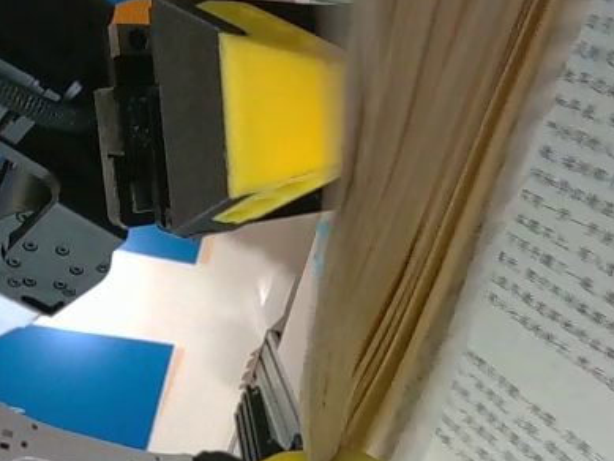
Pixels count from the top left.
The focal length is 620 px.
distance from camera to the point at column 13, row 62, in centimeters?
22.6 cm.
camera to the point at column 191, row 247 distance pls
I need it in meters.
0.809 m.
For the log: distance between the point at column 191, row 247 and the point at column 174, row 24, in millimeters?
682 mm.
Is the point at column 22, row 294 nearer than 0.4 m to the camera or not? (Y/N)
Y.
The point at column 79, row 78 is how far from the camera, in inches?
9.4 in.
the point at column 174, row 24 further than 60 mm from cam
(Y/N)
Y.
